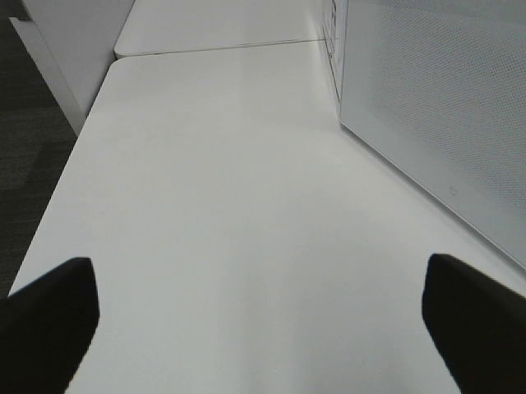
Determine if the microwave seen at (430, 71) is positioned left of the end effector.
no
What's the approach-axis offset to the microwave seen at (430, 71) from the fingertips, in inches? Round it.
11 in
